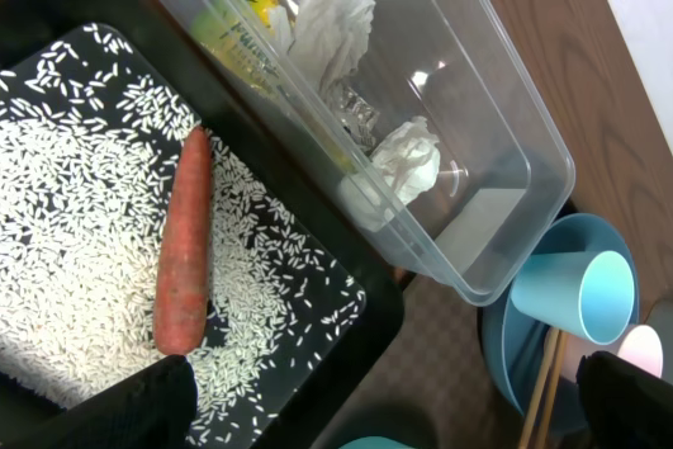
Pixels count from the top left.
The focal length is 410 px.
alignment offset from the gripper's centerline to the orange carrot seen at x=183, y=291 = 0.111 metres left, then 0.058 metres down.
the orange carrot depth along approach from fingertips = 0.117 metres.
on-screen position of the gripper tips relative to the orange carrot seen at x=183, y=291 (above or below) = Below.
